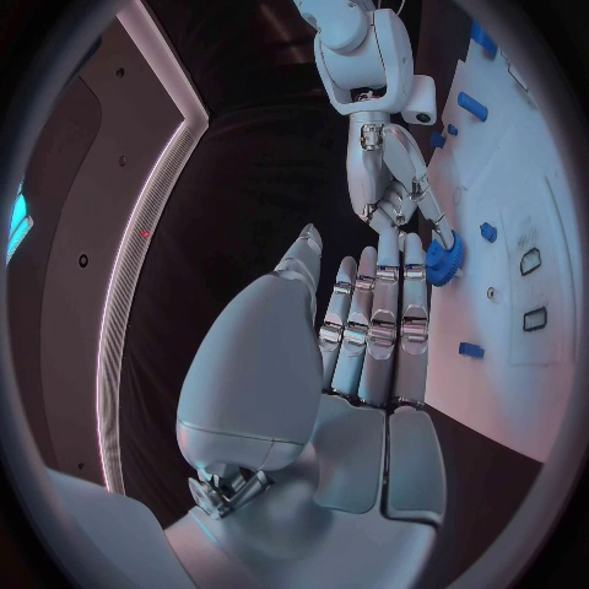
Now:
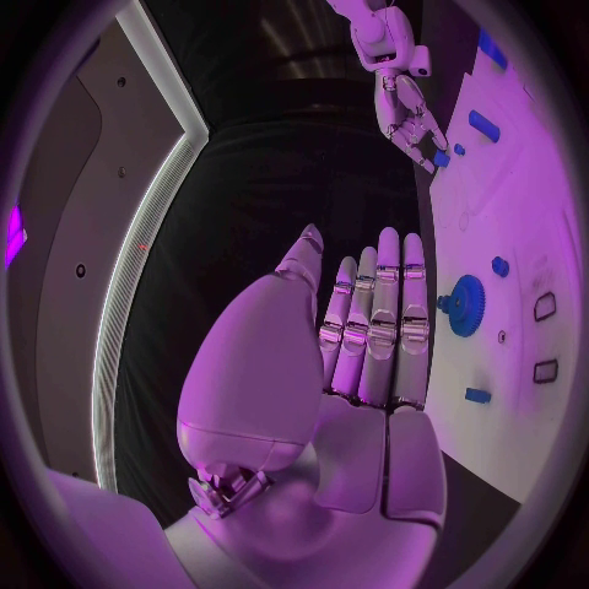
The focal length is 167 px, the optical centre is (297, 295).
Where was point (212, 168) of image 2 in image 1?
[213, 154]
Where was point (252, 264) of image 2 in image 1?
[254, 245]
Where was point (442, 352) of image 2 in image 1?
[437, 321]
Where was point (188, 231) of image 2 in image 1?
[190, 216]
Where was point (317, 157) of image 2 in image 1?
[318, 141]
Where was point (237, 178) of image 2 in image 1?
[238, 162]
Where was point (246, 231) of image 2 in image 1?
[248, 213]
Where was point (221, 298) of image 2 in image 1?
[224, 280]
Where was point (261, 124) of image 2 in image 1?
[262, 109]
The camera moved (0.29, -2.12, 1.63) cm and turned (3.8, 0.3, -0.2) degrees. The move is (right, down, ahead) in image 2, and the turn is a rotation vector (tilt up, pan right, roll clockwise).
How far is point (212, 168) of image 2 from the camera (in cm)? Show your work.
Same point in image 1: (213, 154)
Lens distortion: too large to triangulate
Depth by eye ≈ 97.7 cm
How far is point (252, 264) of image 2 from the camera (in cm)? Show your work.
Same point in image 1: (254, 245)
Lens distortion: too large to triangulate
Depth by eye ≈ 68.7 cm
